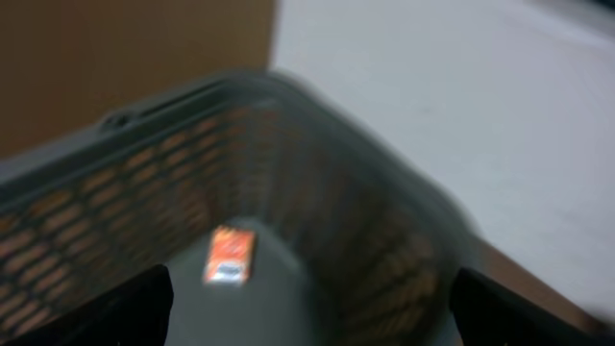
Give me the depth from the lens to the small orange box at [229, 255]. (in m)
Maybe 0.439 meters.
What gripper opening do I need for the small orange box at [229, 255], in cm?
Just about 6.2 centimeters.
